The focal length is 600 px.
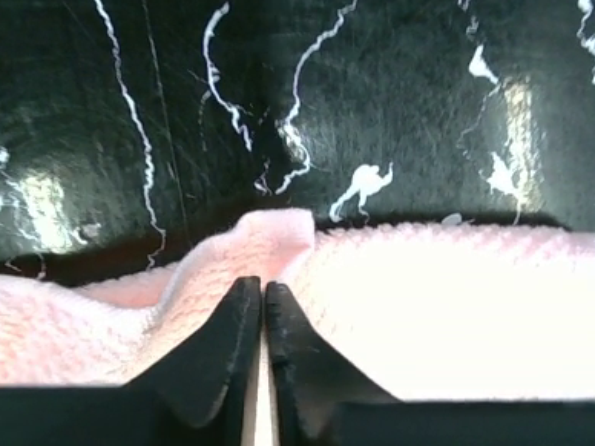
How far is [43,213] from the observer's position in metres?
0.170

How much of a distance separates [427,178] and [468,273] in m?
0.031

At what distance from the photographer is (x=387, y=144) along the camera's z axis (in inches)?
7.00

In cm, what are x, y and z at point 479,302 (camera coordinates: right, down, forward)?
(5.4, 2.4, 18.1)

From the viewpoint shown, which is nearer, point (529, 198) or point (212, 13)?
point (212, 13)

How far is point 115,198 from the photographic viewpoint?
17.2cm

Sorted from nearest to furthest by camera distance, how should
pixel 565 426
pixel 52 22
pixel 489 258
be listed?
1. pixel 565 426
2. pixel 52 22
3. pixel 489 258

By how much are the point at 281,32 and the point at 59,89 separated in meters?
0.064

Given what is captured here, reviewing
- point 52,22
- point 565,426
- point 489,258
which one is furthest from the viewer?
point 489,258

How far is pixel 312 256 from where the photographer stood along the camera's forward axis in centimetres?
17.5

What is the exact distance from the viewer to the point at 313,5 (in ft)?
0.546

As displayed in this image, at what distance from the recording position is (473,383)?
184 millimetres

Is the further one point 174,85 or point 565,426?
point 174,85

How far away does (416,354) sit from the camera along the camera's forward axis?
18.0cm

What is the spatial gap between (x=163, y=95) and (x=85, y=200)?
0.038 metres

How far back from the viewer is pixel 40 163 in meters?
0.167

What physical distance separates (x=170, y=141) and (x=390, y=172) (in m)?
0.065

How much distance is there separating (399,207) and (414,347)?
0.138 ft

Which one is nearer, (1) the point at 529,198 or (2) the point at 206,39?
(2) the point at 206,39

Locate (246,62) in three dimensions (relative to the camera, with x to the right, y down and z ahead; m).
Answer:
(-0.015, -0.045, 0.168)

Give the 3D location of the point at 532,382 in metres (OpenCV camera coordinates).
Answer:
(0.073, 0.049, 0.188)

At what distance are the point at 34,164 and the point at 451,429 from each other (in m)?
0.159

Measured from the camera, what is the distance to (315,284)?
0.173m
